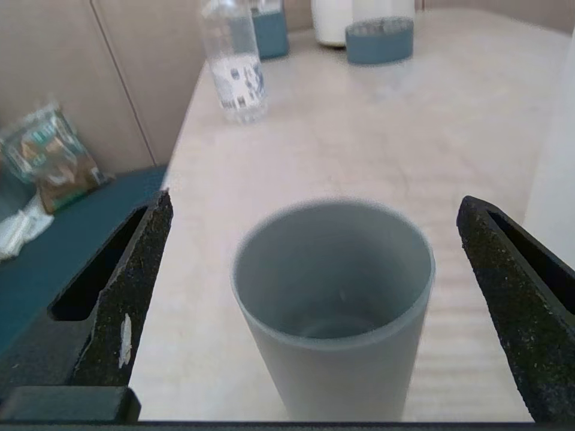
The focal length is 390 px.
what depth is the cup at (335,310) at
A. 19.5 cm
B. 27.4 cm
A
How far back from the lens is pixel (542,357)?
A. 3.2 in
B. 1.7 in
A
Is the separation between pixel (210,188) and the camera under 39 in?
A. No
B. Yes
B
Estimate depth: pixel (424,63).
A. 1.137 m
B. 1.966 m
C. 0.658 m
C
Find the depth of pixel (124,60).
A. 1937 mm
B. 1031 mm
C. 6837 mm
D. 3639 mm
B
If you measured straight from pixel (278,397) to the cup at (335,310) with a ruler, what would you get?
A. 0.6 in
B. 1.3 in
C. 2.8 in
C
